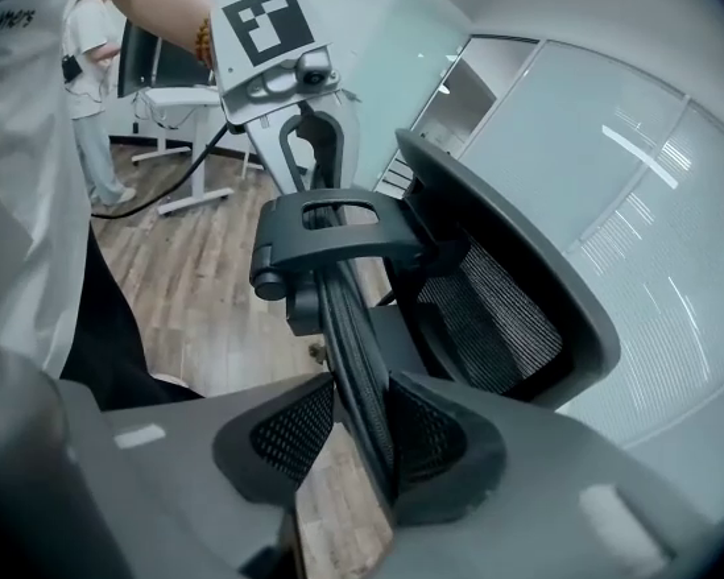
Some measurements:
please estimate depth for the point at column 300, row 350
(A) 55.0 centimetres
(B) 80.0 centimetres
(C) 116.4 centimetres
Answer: (C) 116.4 centimetres
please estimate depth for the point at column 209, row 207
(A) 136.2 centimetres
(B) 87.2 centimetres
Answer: (A) 136.2 centimetres
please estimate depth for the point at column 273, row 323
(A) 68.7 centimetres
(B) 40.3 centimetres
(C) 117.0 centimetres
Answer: (C) 117.0 centimetres
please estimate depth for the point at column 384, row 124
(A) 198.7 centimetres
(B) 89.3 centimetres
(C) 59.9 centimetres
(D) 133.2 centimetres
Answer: (A) 198.7 centimetres
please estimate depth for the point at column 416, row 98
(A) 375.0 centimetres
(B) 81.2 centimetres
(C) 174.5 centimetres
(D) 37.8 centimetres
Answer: (C) 174.5 centimetres
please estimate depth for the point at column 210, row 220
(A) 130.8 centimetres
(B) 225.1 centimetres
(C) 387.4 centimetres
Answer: (A) 130.8 centimetres
